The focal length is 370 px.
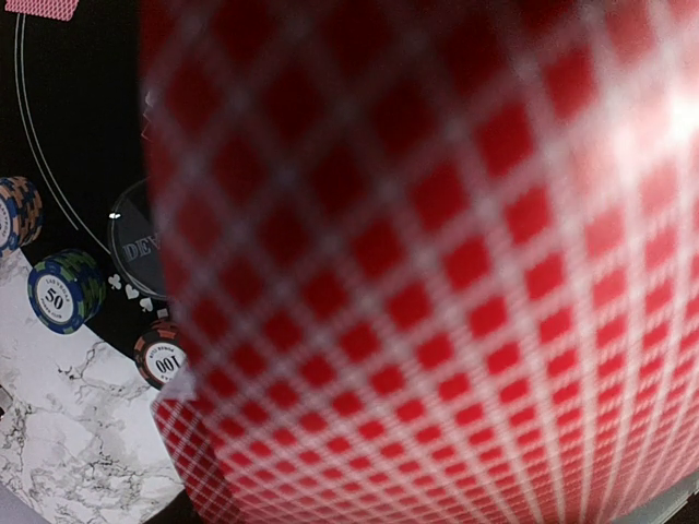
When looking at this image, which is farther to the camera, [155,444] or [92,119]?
[155,444]

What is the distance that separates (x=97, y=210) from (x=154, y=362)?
0.084 m

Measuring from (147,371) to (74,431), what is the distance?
125 millimetres

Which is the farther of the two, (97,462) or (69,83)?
(97,462)

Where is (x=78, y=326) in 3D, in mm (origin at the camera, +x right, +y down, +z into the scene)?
(-140, 29, 148)

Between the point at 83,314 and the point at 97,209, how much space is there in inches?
2.12

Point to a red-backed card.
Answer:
[437, 273]

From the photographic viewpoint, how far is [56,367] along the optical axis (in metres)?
0.183

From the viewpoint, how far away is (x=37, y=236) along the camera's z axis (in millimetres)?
154

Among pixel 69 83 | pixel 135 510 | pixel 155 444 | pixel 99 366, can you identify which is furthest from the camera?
pixel 135 510

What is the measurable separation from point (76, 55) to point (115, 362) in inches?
6.88

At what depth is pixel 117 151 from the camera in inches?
5.81

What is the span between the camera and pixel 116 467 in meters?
0.213

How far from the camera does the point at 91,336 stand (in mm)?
178

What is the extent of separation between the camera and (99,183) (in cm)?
15.1

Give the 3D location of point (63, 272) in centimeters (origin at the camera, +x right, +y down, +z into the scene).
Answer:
(-14.1, 0.1, 13.9)

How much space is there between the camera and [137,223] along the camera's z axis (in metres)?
0.153

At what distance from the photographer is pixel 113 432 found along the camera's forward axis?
0.661ft
